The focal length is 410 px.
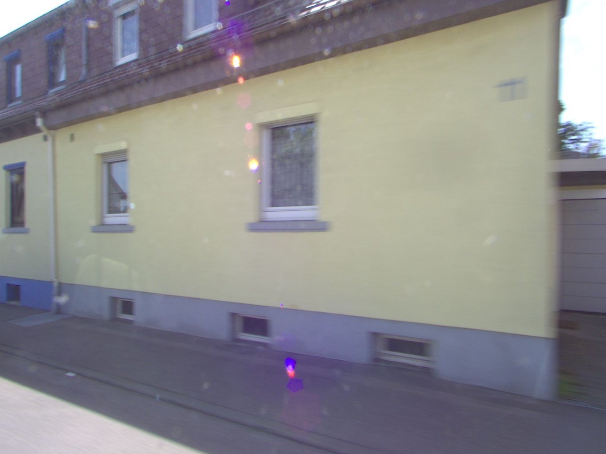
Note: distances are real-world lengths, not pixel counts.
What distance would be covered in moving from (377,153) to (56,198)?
6431 mm

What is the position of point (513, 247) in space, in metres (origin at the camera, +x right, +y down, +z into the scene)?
(1.94, 0.18, 4.00)

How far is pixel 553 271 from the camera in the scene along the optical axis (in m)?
3.84

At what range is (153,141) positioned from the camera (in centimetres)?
633

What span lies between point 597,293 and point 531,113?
520 cm

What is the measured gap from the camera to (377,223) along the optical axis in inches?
181

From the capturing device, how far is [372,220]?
4.64m

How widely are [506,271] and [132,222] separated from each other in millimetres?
5401

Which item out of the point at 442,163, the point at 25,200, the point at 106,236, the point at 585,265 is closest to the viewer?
the point at 442,163

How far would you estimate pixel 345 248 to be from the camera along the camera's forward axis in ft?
15.7

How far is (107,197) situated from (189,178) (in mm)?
2171

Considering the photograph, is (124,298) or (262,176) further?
(124,298)

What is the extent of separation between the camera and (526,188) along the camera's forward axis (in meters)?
3.96

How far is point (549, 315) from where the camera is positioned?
12.6 feet

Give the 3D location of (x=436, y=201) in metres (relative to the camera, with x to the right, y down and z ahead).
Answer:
(1.35, -0.25, 4.34)

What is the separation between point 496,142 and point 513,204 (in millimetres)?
598

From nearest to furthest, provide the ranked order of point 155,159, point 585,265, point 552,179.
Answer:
point 552,179 → point 155,159 → point 585,265

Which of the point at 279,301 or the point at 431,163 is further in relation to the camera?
the point at 279,301

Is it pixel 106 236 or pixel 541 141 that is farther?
pixel 106 236

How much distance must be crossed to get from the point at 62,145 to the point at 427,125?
675 centimetres

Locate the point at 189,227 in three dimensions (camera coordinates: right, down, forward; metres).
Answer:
(-1.69, 0.01, 5.95)

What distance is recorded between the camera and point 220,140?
5694 millimetres

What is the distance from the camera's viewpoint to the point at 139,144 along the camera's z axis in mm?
6533
